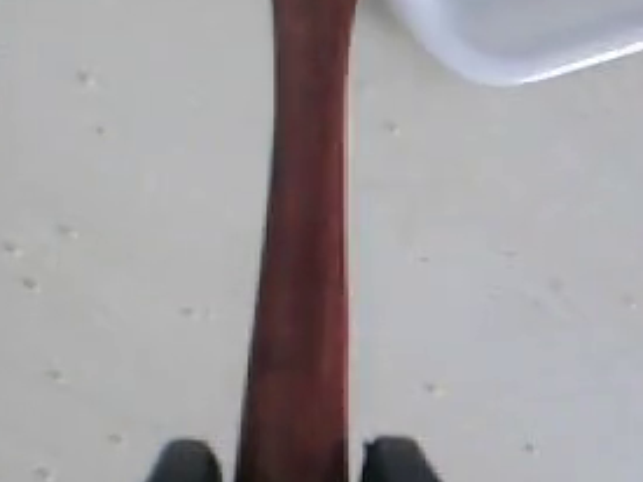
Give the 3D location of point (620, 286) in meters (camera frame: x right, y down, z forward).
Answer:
(0.078, 0.012, 0.302)

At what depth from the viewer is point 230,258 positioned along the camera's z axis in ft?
0.856

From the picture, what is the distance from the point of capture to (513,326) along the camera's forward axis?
29.1 centimetres

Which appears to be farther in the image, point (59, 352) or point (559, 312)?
point (559, 312)

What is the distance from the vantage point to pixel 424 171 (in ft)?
0.910

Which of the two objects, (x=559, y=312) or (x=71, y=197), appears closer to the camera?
(x=71, y=197)

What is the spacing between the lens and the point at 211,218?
258mm

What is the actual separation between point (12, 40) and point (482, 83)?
0.108 meters

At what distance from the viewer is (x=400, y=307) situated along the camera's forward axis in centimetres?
27.9

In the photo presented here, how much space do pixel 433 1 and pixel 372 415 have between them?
99 millimetres

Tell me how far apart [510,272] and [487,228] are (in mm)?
13

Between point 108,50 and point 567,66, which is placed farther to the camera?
point 567,66

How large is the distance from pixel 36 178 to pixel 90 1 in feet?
0.129

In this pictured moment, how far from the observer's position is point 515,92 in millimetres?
285

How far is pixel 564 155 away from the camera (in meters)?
0.292

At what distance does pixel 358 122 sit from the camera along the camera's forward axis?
0.270m

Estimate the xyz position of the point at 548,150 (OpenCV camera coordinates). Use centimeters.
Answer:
(5.7, -2.3, 29.0)

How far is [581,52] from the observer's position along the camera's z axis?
0.280m

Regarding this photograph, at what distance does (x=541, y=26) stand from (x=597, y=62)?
16 millimetres

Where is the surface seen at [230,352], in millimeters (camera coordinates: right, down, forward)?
(-21, 25, 263)

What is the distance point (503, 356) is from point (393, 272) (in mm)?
38
